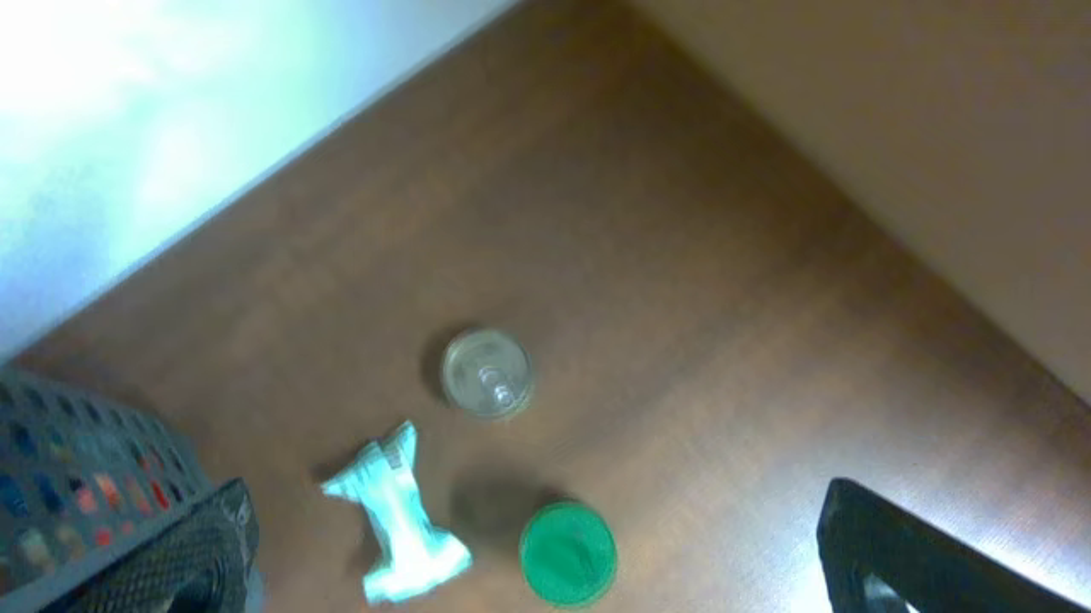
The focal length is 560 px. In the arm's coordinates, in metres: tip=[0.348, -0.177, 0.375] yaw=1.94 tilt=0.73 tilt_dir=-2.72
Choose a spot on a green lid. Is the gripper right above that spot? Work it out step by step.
Green lid: pixel (566, 547)
Where the gripper would land: (560, 482)
Offset right in the picture ≈ 0.006 m
Offset up in the picture ≈ -0.041 m
Picture right, in the arm's axes = (cos(yaw), sin(yaw)) = (cos(1.94), sin(1.94)) = (-0.361, 0.933)
Picture up, in the arm's axes = (-sin(yaw), cos(yaw)) = (-0.933, -0.361)
Move = offset right × picture right + offset up × picture up = 0.006 × (-0.361, 0.933) + (-0.041) × (-0.933, -0.361) = (0.036, 0.020) m
Target = tip + move = (0.348, -0.177) + (0.036, 0.020) = (0.384, -0.157) m
Distance to move = √(0.036² + 0.020²) = 0.041 m
Lined up (within 0.02 m)? 0.041 ≥ 0.02, so no
